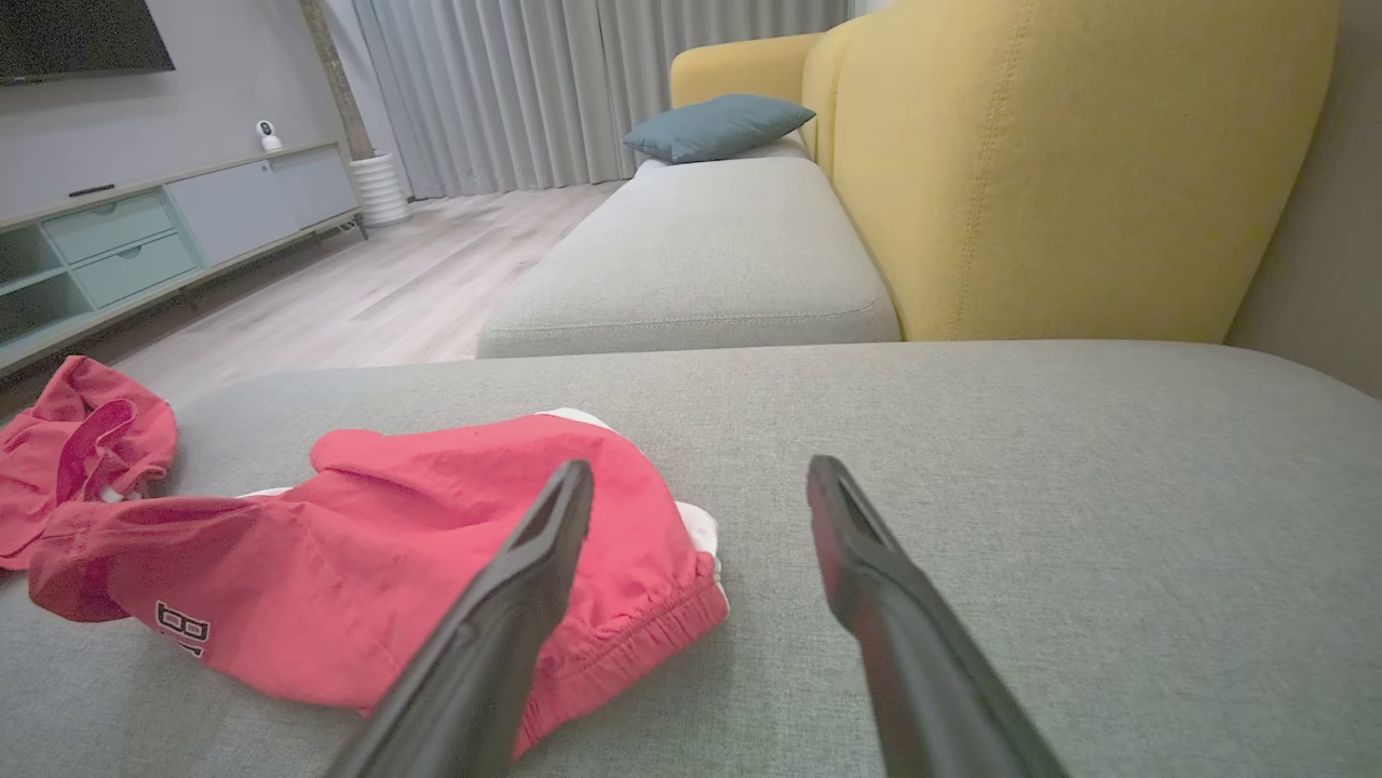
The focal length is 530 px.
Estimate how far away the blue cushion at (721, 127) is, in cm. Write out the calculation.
Actual size ≈ 52.7 cm
Endpoints: (637, 150), (801, 106)
Apparent size = √((801 − 637)² + (150 − 106)²) = 170 px
Distance from the camera = focal length × actual size ÷ apparent size = 530 × 52.7 ÷ 170 = 164.3 cm
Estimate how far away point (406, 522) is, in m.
0.267
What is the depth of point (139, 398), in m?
0.434
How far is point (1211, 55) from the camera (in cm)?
39.5
